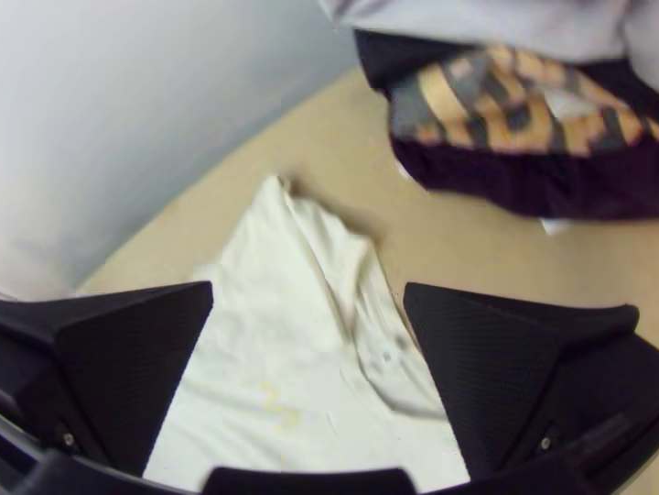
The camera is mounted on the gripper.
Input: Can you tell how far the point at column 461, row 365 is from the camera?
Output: Approximately 74 mm
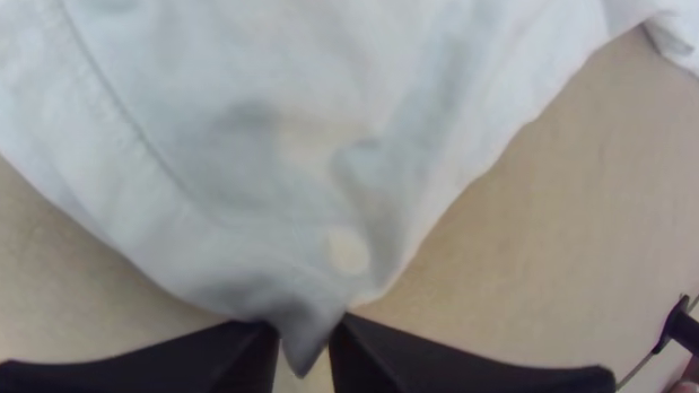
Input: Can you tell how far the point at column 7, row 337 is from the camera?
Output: Approximately 87 mm
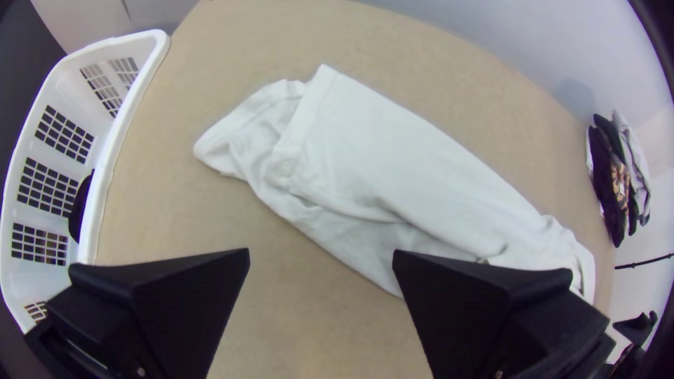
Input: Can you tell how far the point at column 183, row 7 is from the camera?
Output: Approximately 407 mm
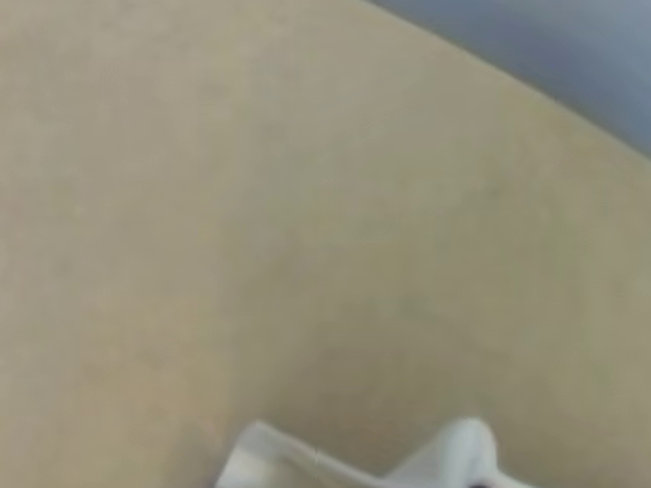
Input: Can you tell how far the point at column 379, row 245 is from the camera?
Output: Approximately 278 mm
